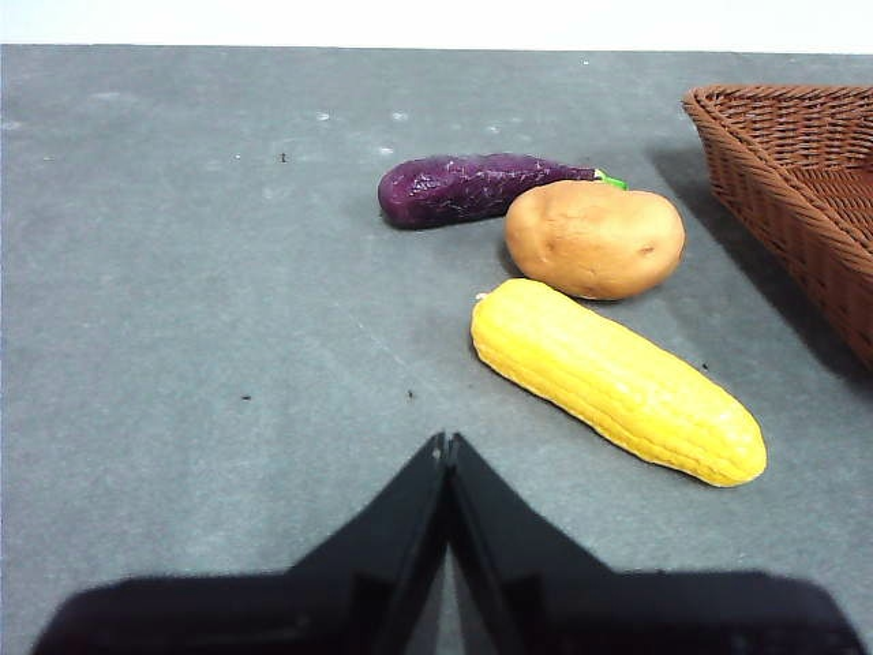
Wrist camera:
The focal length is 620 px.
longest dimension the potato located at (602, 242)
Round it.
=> 9 centimeters
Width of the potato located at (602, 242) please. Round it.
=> 6 centimeters
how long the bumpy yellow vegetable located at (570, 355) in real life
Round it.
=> 13 centimeters
